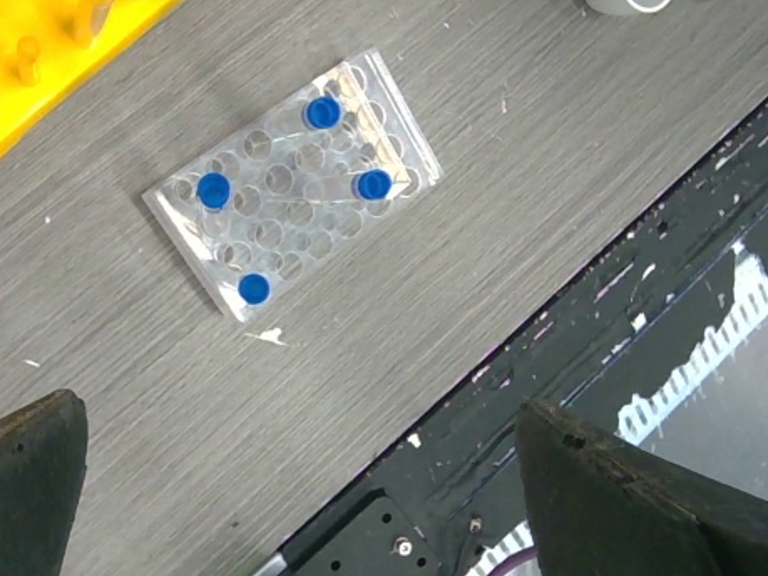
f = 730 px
The yellow tube rack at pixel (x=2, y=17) sits on which side of the fingers, left or right? Left.
